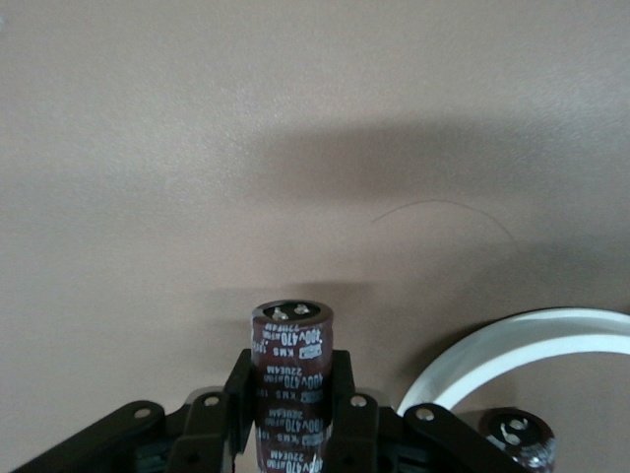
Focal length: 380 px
1. How far does the dark cylindrical capacitor located at (289,379) lie from the point of view of this shot? I need it in cm. Roughly is fine. Digits only.
13
2. What's the camera depth reading for the spot at pixel (591,79)? I need it in cm. Roughly is fine. Digits only.
15
3. Report the depth value at the spot at pixel (515,261). I need it in cm. Roughly is fine. Digits only.
17
4. The spot at pixel (33,256) — depth? I need it in cm. Roughly is fine. Digits only.
18
